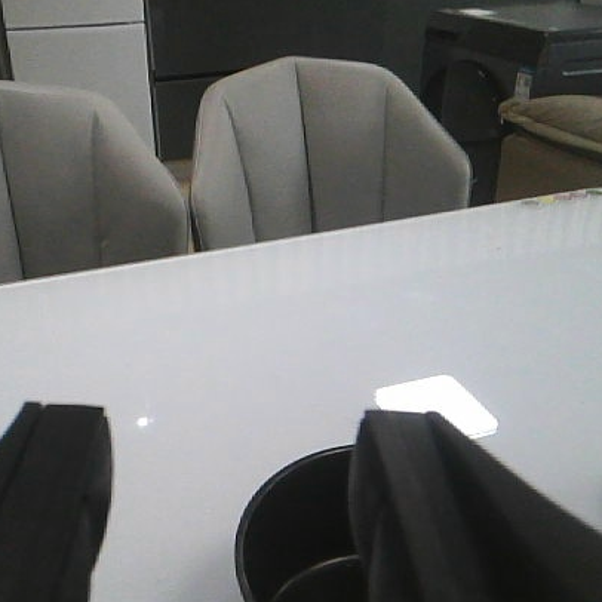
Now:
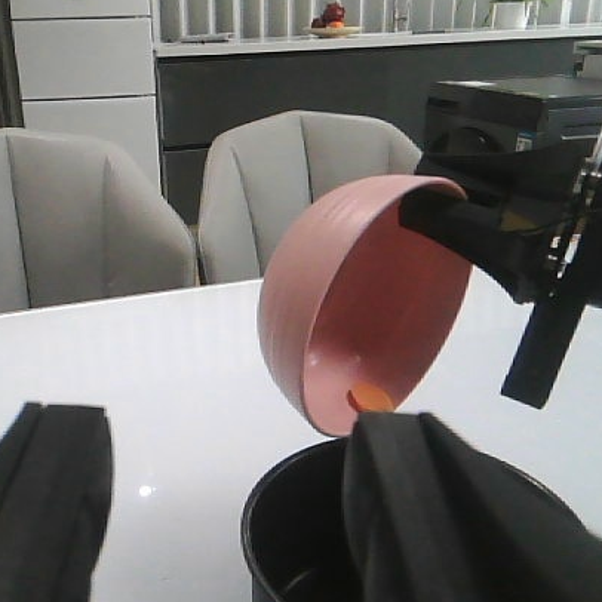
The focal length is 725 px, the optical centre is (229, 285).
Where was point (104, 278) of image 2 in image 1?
[97, 236]
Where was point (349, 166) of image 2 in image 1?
[344, 117]
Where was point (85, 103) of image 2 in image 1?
[71, 31]
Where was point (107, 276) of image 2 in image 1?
[100, 235]
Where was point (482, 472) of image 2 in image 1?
on the gripper
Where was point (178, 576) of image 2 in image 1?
[176, 575]
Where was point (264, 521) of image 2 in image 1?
[259, 534]
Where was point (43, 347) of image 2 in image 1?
[38, 323]
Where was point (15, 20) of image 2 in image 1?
out of view
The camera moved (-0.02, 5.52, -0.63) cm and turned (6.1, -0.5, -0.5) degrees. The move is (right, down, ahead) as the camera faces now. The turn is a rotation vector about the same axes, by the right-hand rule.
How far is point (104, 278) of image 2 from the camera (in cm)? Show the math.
In image 1: (97, 236)
Lens distortion: small
Corrected for the turn = (97, 236) rotated by (-6.1, 0.5, 0.5) degrees = (104, 312)
Parallax in y = 312 - 278 = 34 px
Pixels from centre = 312 - 285 = 27 px
Depth = (focal length · move down - pixels from centre · move ahead) / parallax = (725 · 5.52 - 27 · (-0.63)) / 34 = (4002 - (-17.01)) / 34 = 4019.01 / 34 = 118.2 cm
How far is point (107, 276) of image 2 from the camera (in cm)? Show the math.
In image 1: (100, 235)
Lens distortion: small
Corrected for the turn = (100, 235) rotated by (-6.1, 0.5, 0.5) degrees = (107, 311)
Parallax in y = 311 - 276 = 35 px
Pixels from centre = 311 - 285 = 26 px
Depth = (focal length · move down - pixels from centre · move ahead) / parallax = (725 · 5.52 - 26 · (-0.63)) / 35 = (4002 - (-16.38)) / 35 = 4018.38 / 35 = 114.8 cm
